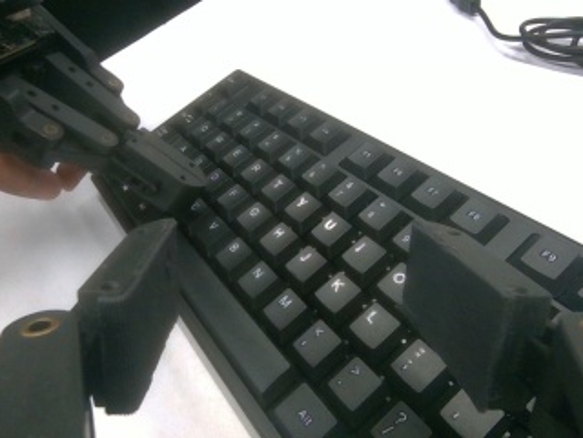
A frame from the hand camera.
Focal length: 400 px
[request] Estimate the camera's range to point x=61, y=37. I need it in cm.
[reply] 18.2cm or so.
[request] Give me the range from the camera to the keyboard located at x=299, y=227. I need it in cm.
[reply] Close to 17.9cm.
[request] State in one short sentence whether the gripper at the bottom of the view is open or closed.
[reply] The gripper is open.
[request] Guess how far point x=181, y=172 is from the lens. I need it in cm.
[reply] Looks like 18.6cm.
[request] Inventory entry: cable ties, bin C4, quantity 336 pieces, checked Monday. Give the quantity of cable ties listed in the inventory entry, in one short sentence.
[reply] The entry lists 336 pieces.
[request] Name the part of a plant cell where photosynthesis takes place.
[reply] The chloroplast
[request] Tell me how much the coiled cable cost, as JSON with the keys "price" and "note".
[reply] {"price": null, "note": "The photo can't show what the cable cost, so I can't tell."}
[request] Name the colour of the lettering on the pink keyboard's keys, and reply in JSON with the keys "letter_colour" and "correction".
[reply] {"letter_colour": "white", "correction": "The keyboard is black, not pink."}
